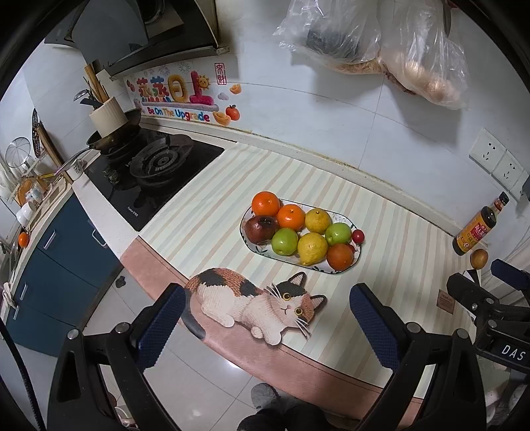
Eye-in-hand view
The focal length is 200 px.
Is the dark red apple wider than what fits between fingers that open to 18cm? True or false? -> False
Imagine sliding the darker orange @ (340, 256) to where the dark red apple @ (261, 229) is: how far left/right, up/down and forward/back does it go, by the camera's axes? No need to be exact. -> Left by 15cm, up by 5cm, forward by 4cm
